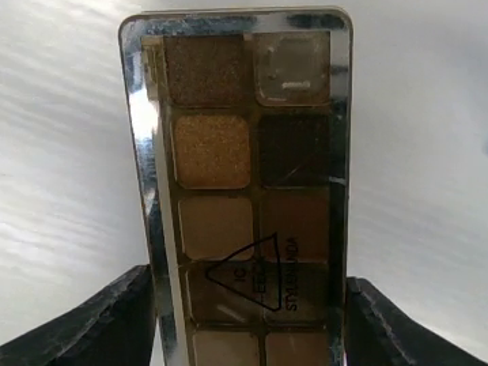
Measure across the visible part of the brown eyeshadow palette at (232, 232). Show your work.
Real span: about 5.3 cm
Endpoints: (147, 232), (345, 232)
Span in pixels = 345 - 147 = 198 px
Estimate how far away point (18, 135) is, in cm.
18.0
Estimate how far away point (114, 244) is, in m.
0.20
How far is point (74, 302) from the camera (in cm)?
20.4
